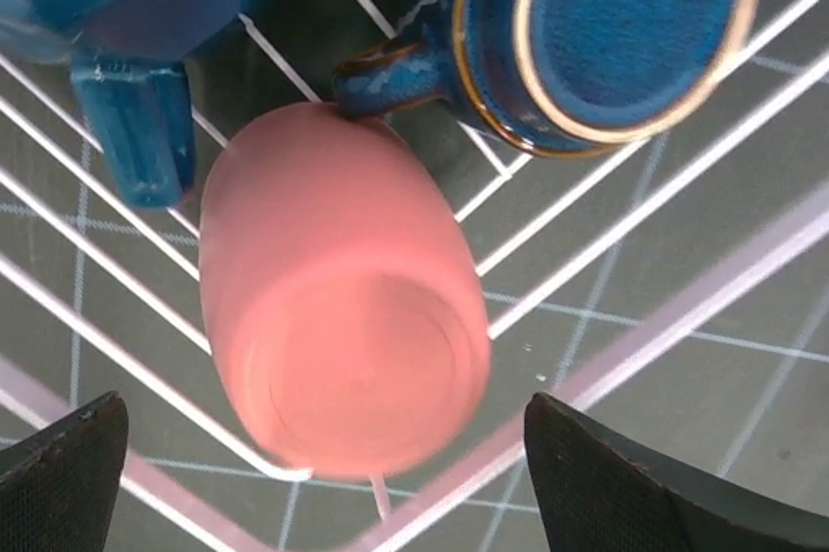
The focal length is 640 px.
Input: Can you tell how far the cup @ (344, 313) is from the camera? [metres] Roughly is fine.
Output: 0.12
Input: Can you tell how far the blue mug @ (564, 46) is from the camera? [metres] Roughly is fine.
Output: 0.13
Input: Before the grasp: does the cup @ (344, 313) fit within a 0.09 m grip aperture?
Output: yep
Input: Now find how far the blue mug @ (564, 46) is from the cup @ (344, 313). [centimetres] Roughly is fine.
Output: 7
